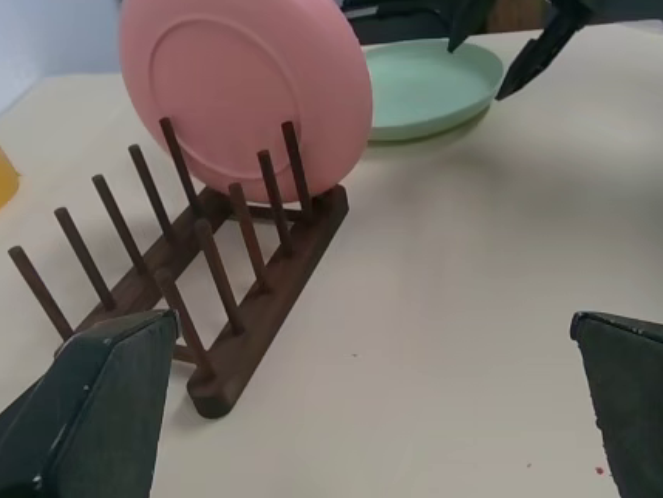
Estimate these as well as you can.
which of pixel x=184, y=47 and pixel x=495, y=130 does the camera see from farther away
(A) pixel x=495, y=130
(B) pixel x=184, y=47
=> (A)
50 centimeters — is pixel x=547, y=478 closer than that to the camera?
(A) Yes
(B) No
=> (A)
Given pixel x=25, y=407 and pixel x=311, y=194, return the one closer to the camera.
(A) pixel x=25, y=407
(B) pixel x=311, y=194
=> (A)
